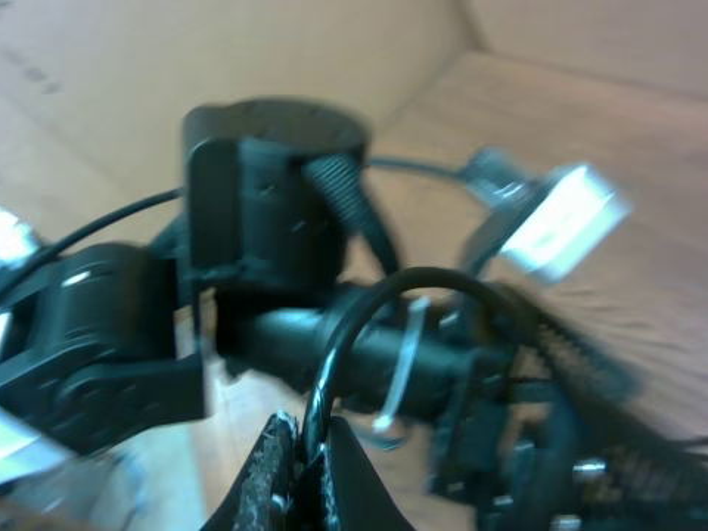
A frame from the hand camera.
distance camera to the point at (x=620, y=410)	5.9 inches
nearer of the point at (x=584, y=155) and the point at (x=103, y=295)	The point at (x=103, y=295)
the point at (x=550, y=297) depth value	21.2 inches
additional distance the point at (x=574, y=304) beyond the point at (x=314, y=329)	12.6 inches
